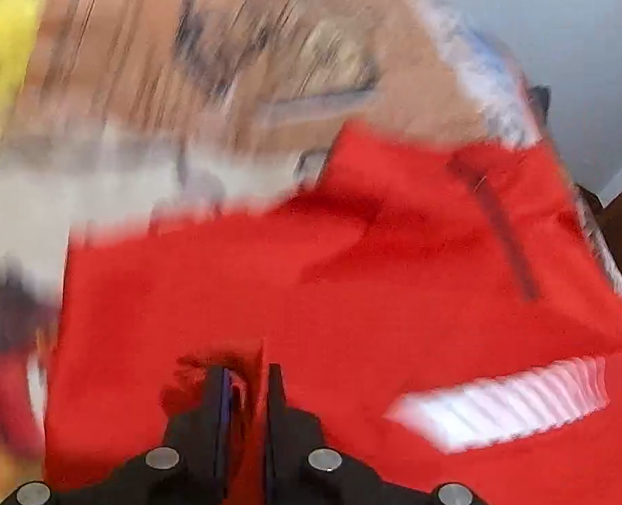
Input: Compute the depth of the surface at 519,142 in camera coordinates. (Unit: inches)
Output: 15.8 in.
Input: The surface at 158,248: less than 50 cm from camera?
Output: Yep.
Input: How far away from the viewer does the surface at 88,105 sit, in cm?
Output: 26.4 cm.
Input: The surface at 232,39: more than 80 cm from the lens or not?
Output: Nope.
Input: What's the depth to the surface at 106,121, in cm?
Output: 27.4 cm.
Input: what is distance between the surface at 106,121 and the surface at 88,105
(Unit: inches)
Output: 0.8 in.
